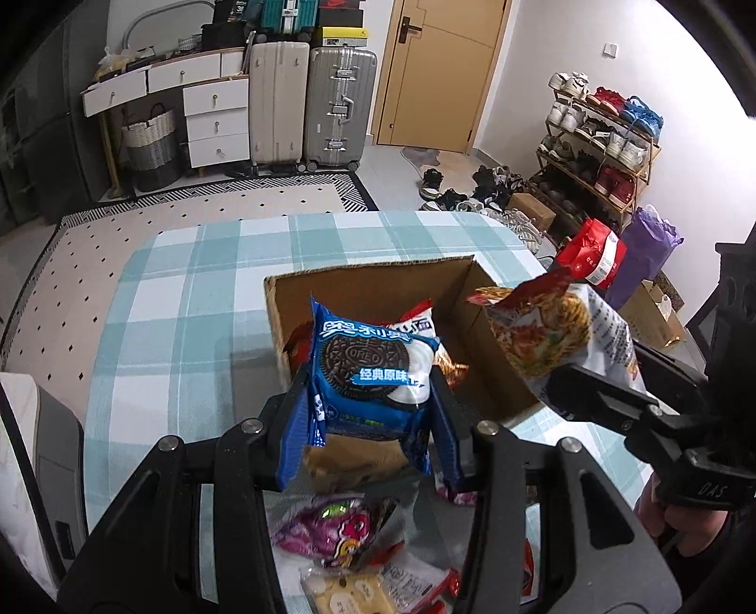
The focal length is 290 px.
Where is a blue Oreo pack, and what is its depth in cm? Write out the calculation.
Pixel: (371, 384)
Endpoints: (311, 382), (430, 390)
Size in the image = √((430 - 311)² + (390 - 382)²) = 119 px
Actual size ≈ 4.4 cm
Distance = focal length × actual size / size in the image = 290 × 4.4 / 119 = 10.7 cm
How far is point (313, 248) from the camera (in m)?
0.403
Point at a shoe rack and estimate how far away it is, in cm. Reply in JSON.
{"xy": [610, 205], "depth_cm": 103.5}
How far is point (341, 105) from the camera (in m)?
1.286
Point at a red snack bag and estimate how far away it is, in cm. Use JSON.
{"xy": [594, 254], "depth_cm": 78.4}
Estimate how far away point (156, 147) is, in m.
1.101
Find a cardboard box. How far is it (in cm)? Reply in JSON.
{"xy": [363, 293], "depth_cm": 25.7}
